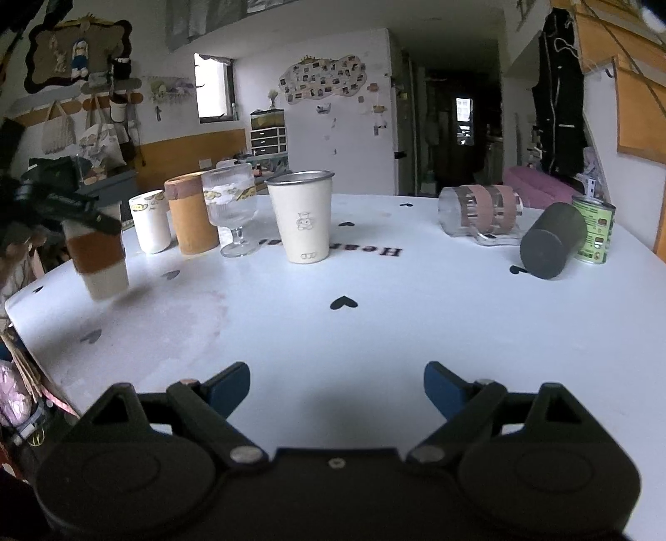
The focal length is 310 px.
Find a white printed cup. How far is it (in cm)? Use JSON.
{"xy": [299, 196], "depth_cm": 31.8}
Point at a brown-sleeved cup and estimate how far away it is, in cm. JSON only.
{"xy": [195, 233], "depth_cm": 41.7}
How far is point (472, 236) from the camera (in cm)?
42.0
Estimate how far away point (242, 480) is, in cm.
4.6
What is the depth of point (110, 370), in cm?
20.4
